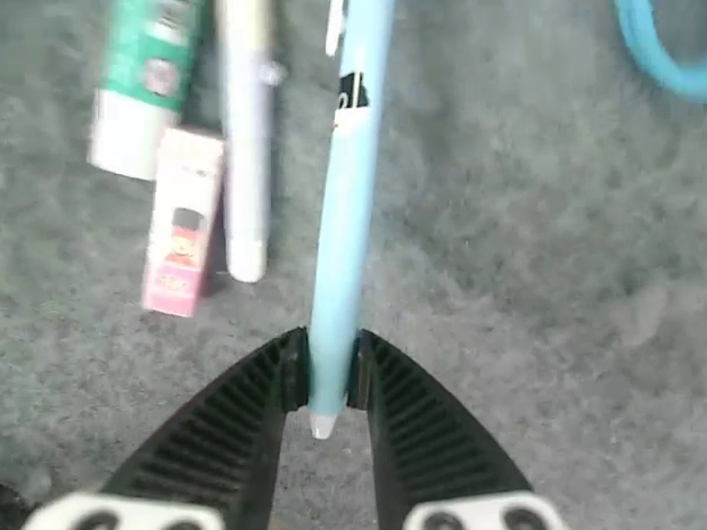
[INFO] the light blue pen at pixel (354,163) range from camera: 5 in
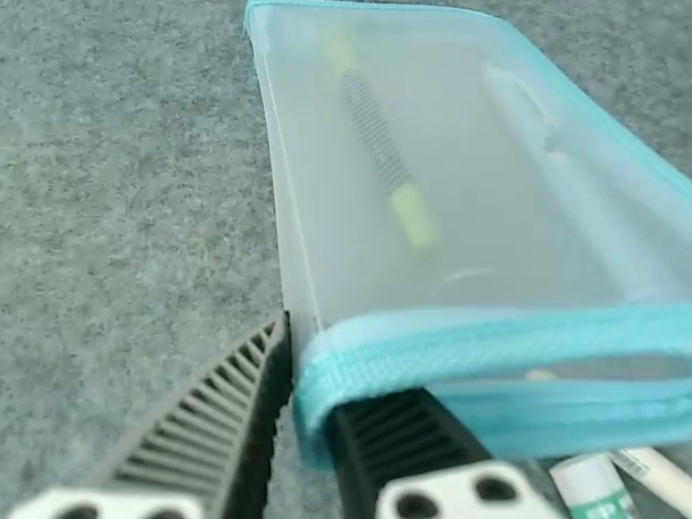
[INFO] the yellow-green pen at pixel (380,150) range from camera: 9 in
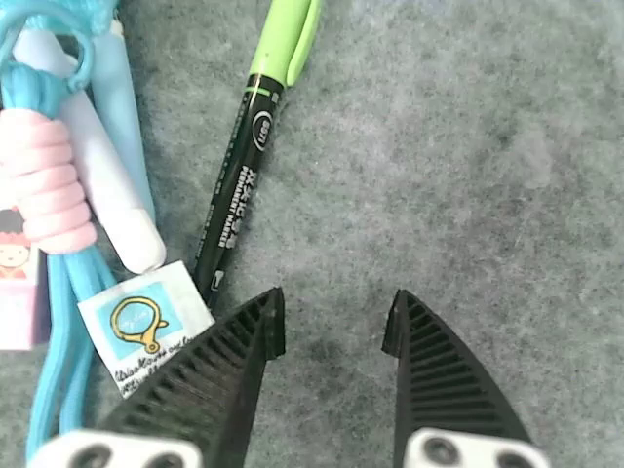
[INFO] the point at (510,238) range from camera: 6 in
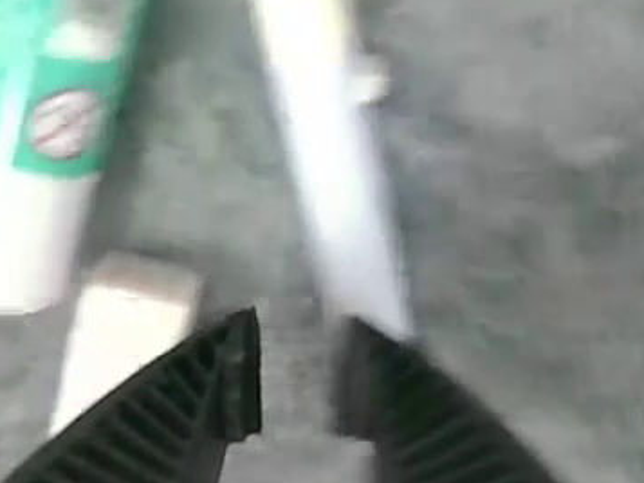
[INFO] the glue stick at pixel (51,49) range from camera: 4 in
